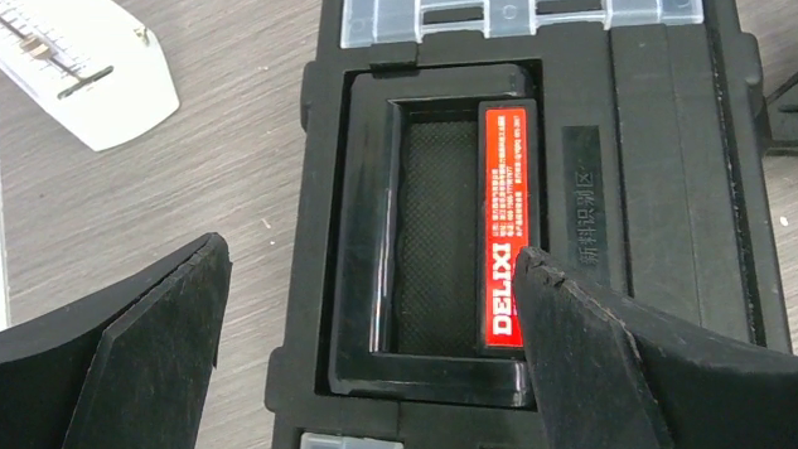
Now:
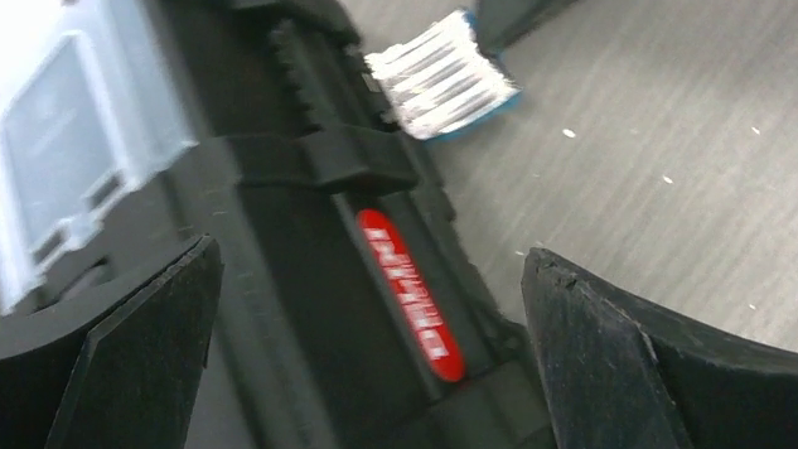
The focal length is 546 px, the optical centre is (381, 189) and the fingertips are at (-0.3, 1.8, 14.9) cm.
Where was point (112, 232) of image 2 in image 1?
[559, 45]
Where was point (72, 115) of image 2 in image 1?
out of view
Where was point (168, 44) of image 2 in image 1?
out of view
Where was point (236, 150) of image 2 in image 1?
[754, 56]
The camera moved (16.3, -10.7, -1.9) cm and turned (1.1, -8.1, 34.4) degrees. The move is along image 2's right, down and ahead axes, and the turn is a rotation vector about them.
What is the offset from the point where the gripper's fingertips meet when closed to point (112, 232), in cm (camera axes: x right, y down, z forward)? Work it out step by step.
In image 1: (559, 45)
Lens distortion: small
With the camera's turn undone = (559, 45) rotated by (-1.1, 8.1, -34.4) degrees = (526, -51)
Disparity in x = 526 - 112 = 414 px
Pixels from centre = 526 - 381 = 145 px
Depth = (focal length · move right - pixels from centre · move ahead) / disparity = (546 · 16.3 - 145 · (-1.9)) / 414 = (8899.8 - (-275.5)) / 414 = 9175.3 / 414 = 22.2 cm
Right of the camera = (x - centre x) · depth / focal length = (112 - 381) · 22.2 / 546 = -10.9 cm
Down from the camera = (y - centre y) · depth / focal length = (232 - 189) · 22.2 / 546 = 1.7 cm
Offset = (right, down, depth) - fingertips = (-10.9, 1.7, 22.2) - (-0.3, 1.8, 14.9) = (-10.6, -0.1, 7.3) cm
Between the fingers? no
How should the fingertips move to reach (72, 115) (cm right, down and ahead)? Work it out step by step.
In image 1: out of view, so can't triangulate
Depth by eye ≈ 24.4 cm
Right of the camera ≈ -14.0 cm
Down from the camera ≈ -3.3 cm
Offset = (right, down, depth) - fingertips = (-14.0, -3.3, 24.4) - (-0.3, 1.8, 14.9) = (-13.7, -5.1, 9.5) cm
Between the fingers? no
